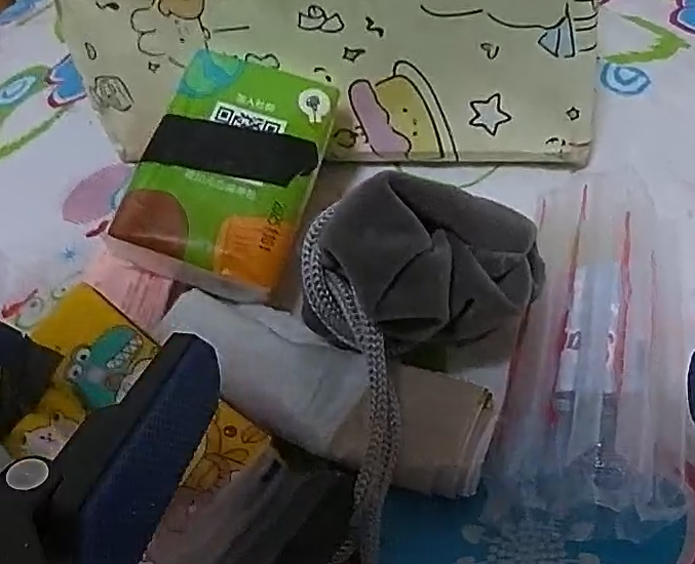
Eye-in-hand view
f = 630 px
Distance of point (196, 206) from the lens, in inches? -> 7.0 in
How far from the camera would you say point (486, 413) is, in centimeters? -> 14.3 cm
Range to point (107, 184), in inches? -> 10.0 in
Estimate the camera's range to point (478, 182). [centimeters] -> 21.4 cm
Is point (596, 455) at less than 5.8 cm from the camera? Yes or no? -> No
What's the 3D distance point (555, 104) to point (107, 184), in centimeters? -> 18.3 cm
